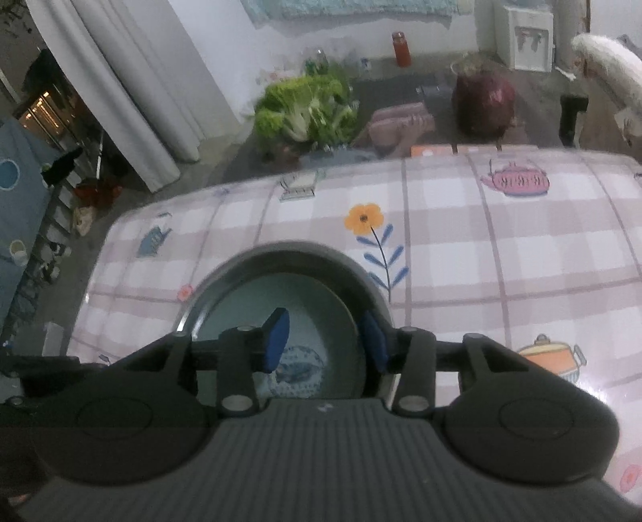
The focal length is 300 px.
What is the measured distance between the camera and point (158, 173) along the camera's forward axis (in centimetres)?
136.9

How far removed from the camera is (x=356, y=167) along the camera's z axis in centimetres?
33.4

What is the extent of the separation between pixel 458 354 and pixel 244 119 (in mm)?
1704

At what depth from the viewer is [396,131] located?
1.370ft

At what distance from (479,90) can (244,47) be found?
5.405 feet

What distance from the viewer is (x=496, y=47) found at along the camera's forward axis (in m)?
1.225

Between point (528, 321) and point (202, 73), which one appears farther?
point (202, 73)

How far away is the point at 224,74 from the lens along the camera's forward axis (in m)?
1.335

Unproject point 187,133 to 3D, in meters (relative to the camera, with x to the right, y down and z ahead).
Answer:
(-0.715, -0.577, 1.361)

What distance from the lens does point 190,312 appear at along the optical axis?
0.552ft

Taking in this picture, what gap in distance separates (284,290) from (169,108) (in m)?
1.473

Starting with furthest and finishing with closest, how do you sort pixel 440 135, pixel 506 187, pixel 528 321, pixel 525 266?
pixel 440 135 → pixel 506 187 → pixel 525 266 → pixel 528 321

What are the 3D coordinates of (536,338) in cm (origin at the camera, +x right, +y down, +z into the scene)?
(14.8, 6.6, 16.5)

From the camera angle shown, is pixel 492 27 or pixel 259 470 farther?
pixel 492 27

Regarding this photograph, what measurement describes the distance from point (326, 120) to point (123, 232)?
36.4 centimetres

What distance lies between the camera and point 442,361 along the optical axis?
0.274 ft

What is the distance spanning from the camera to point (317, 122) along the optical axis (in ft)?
1.293

